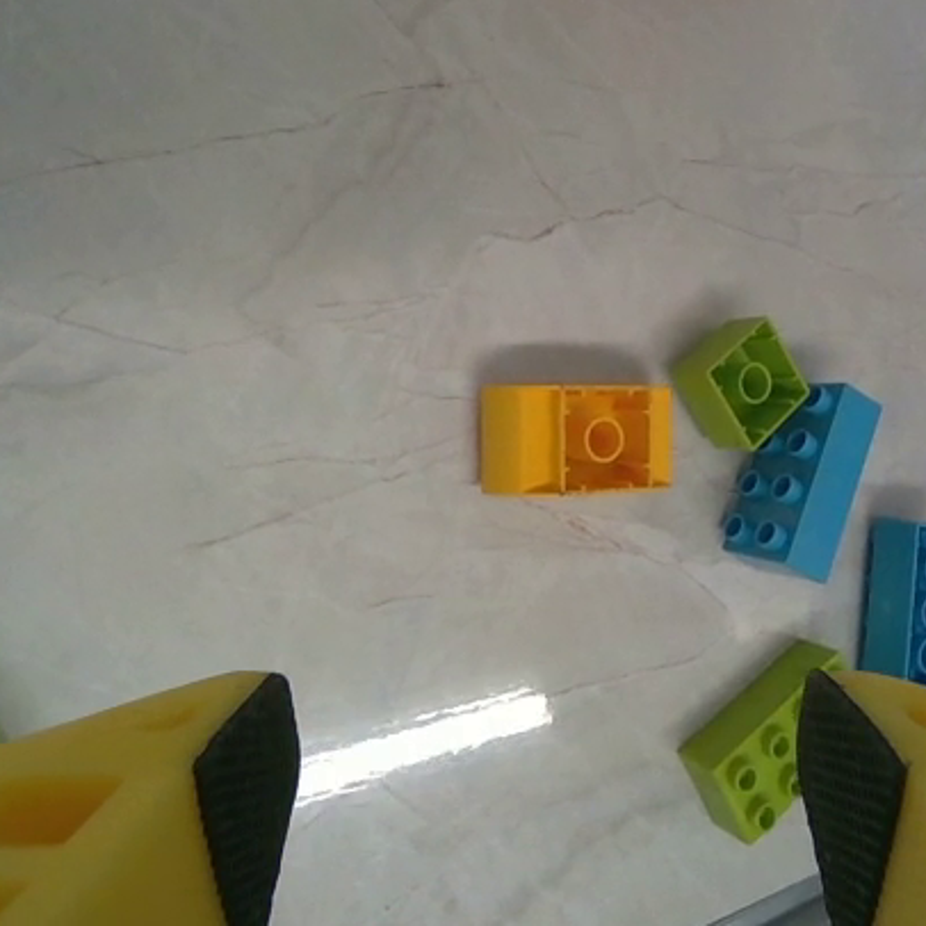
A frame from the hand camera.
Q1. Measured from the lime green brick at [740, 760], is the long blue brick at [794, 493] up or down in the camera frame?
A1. up

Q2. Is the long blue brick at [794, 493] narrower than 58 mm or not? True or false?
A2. True

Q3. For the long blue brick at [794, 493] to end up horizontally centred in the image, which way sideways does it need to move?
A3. left

